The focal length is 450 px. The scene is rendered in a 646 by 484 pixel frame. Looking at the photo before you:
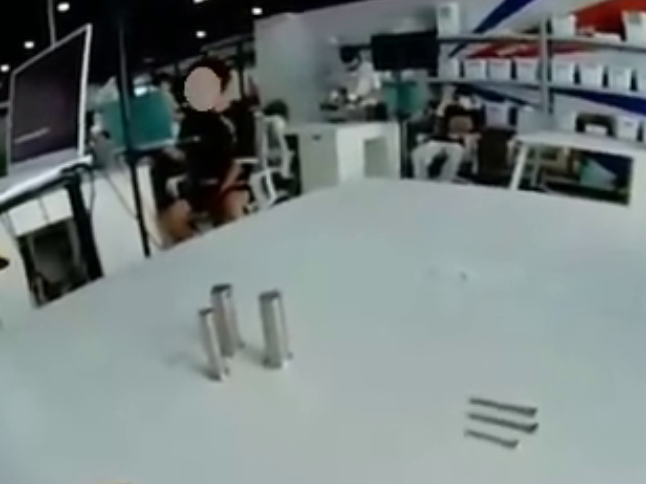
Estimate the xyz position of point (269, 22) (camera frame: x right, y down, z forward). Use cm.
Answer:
(-71.4, -301.0, 551.4)

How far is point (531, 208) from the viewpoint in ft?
2.827

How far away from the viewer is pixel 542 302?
45.7 cm

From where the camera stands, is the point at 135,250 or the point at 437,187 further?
the point at 135,250

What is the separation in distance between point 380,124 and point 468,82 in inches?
70.94

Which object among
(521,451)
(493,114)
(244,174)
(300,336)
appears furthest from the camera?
(493,114)

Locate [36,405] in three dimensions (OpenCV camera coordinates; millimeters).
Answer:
(-262, 139, 325)

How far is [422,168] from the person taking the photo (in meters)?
4.232

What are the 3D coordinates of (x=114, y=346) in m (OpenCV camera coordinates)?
(-0.220, 0.105, 0.423)

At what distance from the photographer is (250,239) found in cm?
74.4

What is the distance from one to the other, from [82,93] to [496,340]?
2.367 feet

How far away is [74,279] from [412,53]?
3275 mm

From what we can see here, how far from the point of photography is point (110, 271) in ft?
6.746

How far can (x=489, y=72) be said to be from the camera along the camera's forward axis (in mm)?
4730

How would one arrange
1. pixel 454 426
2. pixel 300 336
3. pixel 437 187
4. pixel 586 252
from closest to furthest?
pixel 454 426 < pixel 300 336 < pixel 586 252 < pixel 437 187

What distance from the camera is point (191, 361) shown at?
39.0cm

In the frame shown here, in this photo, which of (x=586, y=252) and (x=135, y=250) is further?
(x=135, y=250)

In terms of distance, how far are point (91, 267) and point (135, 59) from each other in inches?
51.54

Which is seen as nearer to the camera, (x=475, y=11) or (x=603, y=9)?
(x=603, y=9)

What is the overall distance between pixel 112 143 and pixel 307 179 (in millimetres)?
2067

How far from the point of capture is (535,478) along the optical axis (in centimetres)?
22.5

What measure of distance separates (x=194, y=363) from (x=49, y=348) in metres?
0.194

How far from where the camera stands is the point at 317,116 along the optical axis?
5.584 metres
